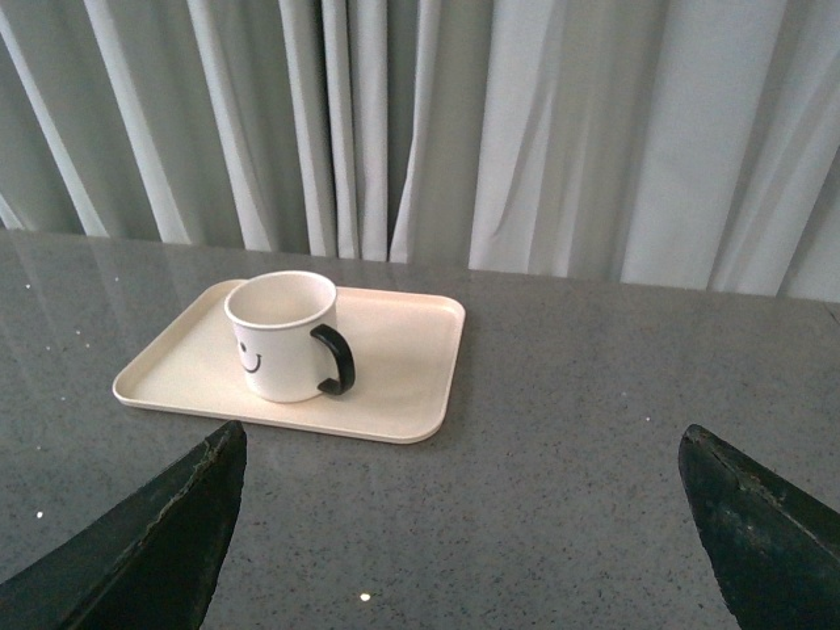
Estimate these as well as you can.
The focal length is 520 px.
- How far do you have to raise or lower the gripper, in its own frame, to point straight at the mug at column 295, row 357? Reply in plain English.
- The gripper's vertical error to the mug at column 295, row 357, expressed in its own frame, is 6.7in down.
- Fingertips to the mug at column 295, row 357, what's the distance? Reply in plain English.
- The separation between the fingertips and the mug at column 295, row 357 measures 13.7in.
